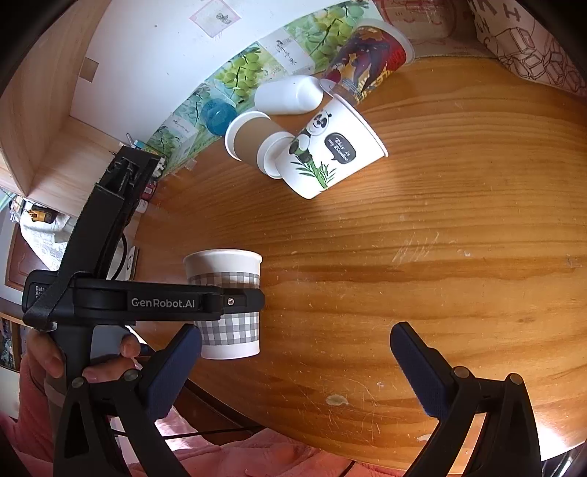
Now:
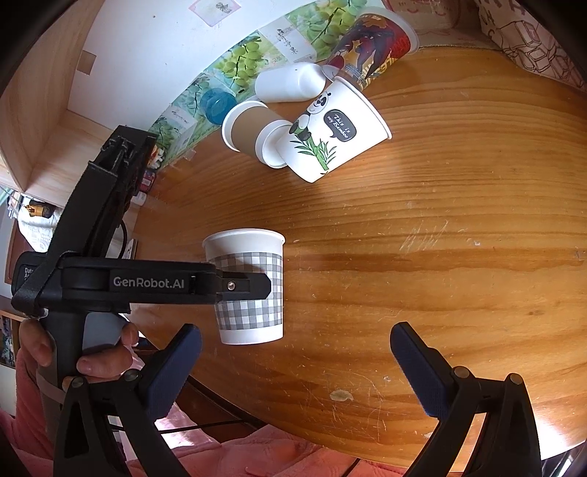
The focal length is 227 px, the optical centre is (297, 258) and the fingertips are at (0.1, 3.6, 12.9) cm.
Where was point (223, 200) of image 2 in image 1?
[224, 211]
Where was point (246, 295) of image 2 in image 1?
[243, 310]
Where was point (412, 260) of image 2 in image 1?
[404, 271]
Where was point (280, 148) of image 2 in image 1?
[280, 165]
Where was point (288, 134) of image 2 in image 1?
[288, 154]
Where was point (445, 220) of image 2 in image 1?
[436, 232]
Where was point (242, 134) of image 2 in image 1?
[243, 145]
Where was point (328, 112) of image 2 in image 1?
[329, 135]
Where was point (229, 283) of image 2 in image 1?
[229, 299]
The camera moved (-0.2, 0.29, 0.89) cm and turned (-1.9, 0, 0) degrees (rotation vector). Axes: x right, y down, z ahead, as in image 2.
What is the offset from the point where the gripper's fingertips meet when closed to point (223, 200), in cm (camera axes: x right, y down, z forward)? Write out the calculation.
Same point in image 1: (224, 211)
Lens distortion: small
Without the rotation = (224, 211) rotated by (1.9, 0, 0) degrees = (223, 203)
Parallax in y = 203 - 200 = 3 px, too small to triangulate
Depth by eye: about 29.3 cm
Right of the camera: about -10.1 cm
Down from the camera: about -8.1 cm
Offset = (right, down, depth) - fingertips = (-10.1, -8.1, 29.3) - (0.1, 3.6, 12.9) = (-10.2, -11.7, 16.4) cm
Is that point where the fingertips would close? no
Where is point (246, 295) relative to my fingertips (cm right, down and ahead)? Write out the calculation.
Same point in image 1: (243, 310)
Lens distortion: small
Without the rotation = (243, 310) rotated by (1.9, 0, 0) degrees = (243, 302)
Parallax in y = 302 - 295 = 7 px, too small to triangulate
Depth by eye: about 13.8 cm
Right of the camera = (x - centre x) * depth / focal length = (246 - 297) * 13.8 / 227 = -3.1 cm
Down from the camera = (y - centre y) * depth / focal length = (295 - 258) * 13.8 / 227 = 2.2 cm
Offset = (right, down, depth) - fingertips = (-3.1, 2.2, 13.8) - (0.1, 3.6, 12.9) = (-3.2, -1.4, 0.9) cm
Is that point where the fingertips would close? maybe
